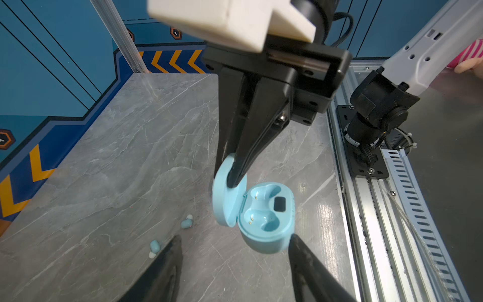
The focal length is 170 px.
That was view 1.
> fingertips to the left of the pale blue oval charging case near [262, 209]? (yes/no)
yes
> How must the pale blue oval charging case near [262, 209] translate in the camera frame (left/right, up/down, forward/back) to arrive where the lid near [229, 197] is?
left: 2.5 centimetres, up: 1.1 centimetres and back: 0.9 centimetres
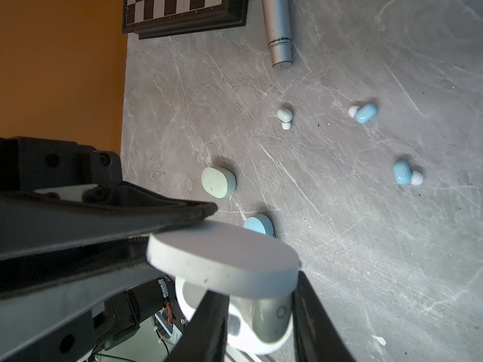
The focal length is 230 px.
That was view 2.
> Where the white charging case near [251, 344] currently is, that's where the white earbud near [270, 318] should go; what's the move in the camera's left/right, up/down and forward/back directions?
left: 0.8 centimetres, down: 1.5 centimetres and forward: 0.6 centimetres
